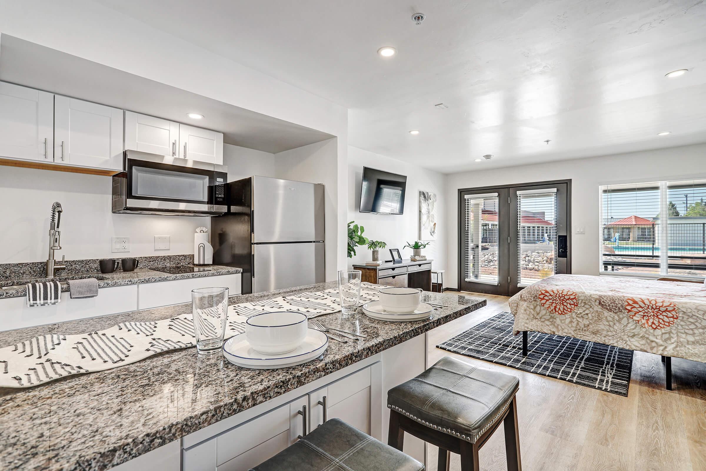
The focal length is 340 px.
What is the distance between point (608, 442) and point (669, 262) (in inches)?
169

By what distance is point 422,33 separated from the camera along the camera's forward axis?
6.91 feet

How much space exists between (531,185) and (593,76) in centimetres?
364

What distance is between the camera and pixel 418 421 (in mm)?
1119

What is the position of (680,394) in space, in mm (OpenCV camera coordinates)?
(2383, 1156, 2512)

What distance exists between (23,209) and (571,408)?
3.98 m

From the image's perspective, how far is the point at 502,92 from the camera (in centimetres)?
298

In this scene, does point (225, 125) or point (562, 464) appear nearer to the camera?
point (562, 464)

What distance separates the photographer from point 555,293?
310 cm

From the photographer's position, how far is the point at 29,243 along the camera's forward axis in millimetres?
2379

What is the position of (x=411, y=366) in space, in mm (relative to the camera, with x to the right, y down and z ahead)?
(250, 561, 1482)

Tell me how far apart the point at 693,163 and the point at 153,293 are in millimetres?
6580

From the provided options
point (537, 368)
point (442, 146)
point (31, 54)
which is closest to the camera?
point (31, 54)

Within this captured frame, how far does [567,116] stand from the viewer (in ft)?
11.8

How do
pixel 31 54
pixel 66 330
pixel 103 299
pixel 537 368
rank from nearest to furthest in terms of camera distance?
pixel 66 330 → pixel 31 54 → pixel 103 299 → pixel 537 368

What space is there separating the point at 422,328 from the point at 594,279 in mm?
3650

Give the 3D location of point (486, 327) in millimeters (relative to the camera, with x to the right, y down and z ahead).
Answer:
(1649, 1128, 4246)

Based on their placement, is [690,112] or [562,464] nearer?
[562,464]

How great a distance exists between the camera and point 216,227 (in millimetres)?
3299

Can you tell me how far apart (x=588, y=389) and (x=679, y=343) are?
0.71 metres

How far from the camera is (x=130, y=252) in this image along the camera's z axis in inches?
113

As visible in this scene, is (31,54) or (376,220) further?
(376,220)

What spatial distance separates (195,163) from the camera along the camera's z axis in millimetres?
2781
